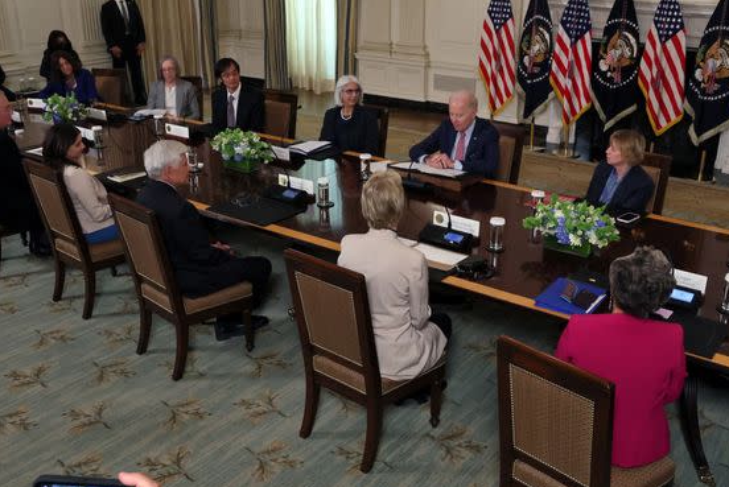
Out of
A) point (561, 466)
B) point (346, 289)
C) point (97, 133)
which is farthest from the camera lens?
point (97, 133)

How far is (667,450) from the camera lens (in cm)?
244

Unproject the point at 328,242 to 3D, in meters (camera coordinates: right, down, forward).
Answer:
(-0.17, -0.01, 3.53)

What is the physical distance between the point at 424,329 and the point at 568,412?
104cm

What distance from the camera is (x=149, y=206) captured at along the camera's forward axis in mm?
3569

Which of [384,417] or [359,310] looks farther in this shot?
[384,417]

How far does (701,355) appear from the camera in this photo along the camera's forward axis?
2464 millimetres

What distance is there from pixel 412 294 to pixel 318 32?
27.9ft

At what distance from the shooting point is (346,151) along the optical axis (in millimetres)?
5300

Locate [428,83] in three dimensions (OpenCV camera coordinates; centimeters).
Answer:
(82, -202, 933)

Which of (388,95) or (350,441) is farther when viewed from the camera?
(388,95)

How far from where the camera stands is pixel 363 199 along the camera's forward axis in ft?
9.45

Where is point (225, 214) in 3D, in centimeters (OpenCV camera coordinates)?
(-74, -15, 394)

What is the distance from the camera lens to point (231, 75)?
19.1 ft

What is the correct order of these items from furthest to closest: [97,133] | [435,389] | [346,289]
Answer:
[97,133] > [435,389] > [346,289]

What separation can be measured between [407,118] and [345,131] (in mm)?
4008

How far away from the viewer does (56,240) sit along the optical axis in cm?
449

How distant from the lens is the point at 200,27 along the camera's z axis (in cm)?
1114

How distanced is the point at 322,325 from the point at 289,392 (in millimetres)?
854

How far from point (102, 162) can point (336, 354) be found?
2741 millimetres

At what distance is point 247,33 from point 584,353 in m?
10.1

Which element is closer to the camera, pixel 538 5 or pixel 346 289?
pixel 346 289

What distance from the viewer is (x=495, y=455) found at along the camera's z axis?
124 inches
